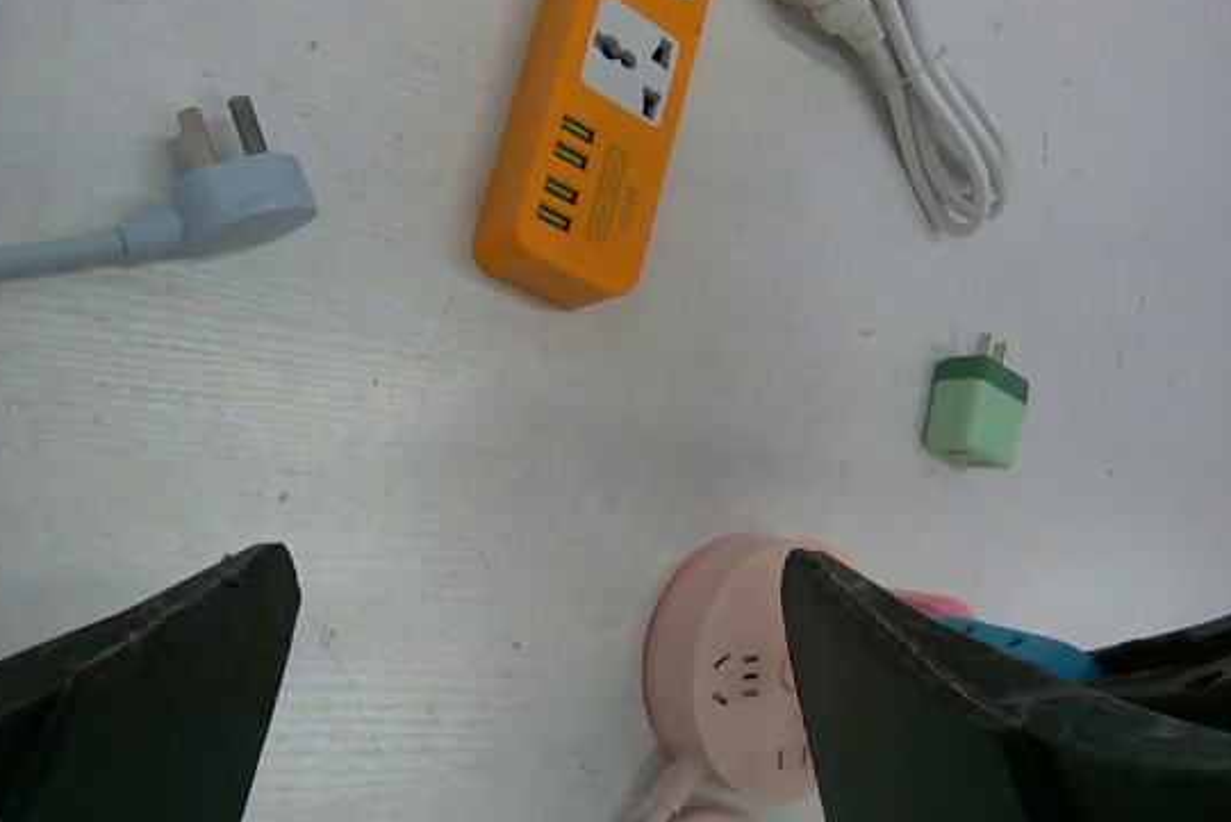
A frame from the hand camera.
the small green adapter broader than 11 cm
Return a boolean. False
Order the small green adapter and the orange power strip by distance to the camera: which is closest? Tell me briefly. The orange power strip is nearer.
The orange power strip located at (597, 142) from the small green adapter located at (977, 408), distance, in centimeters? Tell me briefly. Straight line: 23 cm.
